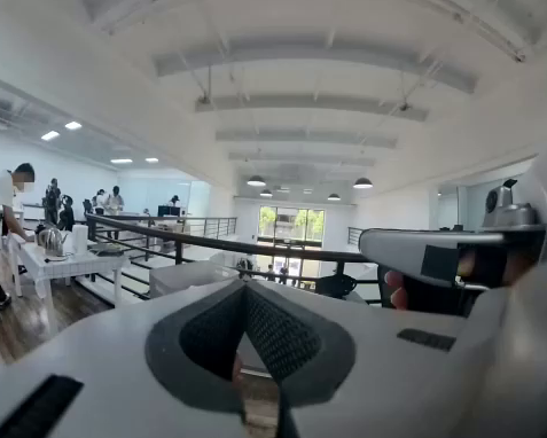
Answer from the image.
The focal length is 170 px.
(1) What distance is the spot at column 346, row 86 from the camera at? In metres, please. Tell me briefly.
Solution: 2.70 m, roughly.
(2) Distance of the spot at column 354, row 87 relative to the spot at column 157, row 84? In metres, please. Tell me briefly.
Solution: My estimate is 3.68 m.
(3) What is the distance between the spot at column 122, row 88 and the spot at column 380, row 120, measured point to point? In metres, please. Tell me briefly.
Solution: About 5.31 m apart.
